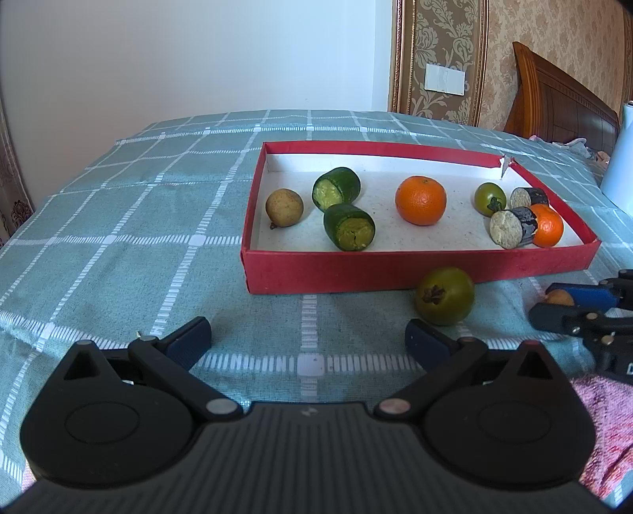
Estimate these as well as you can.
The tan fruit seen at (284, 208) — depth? 20.9 cm
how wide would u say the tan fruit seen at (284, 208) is 2.8 cm
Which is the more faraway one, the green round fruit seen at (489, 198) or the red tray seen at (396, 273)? The green round fruit
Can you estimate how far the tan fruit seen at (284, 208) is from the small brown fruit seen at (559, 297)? 20.2 cm
